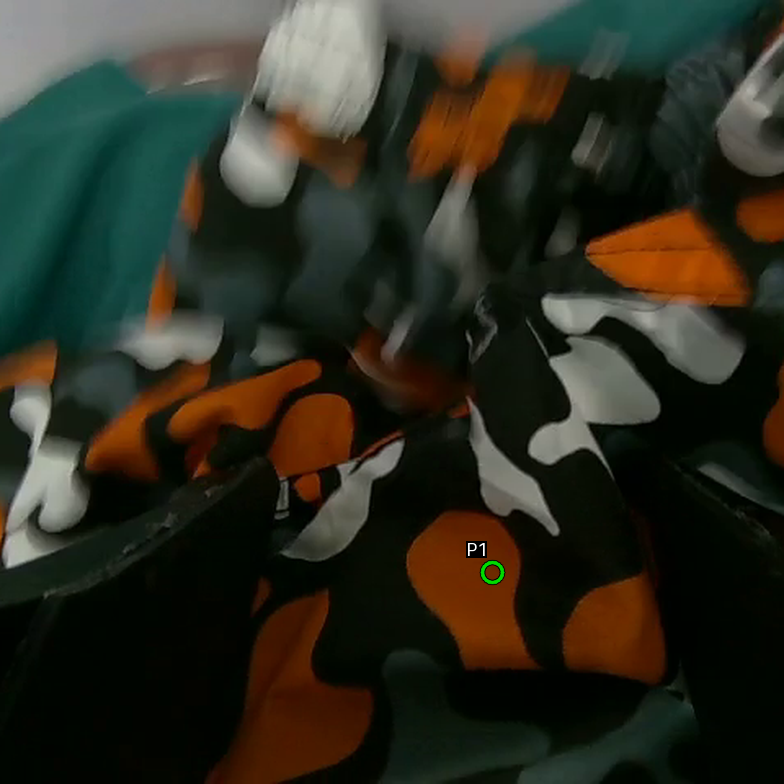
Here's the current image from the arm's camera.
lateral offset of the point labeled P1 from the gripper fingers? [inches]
0.3 inches right
